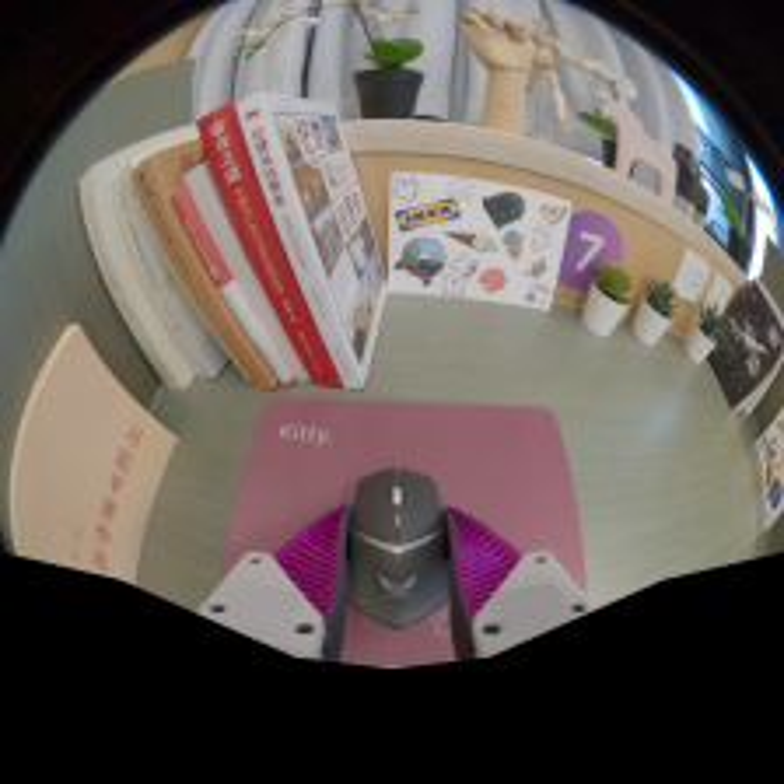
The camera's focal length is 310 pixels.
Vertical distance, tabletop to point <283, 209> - 162 millimeters
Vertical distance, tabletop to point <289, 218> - 155 millimeters
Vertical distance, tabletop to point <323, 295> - 98 millimeters
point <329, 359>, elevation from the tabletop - 38 millimeters
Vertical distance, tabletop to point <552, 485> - 0 millimeters
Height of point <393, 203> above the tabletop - 113 millimeters
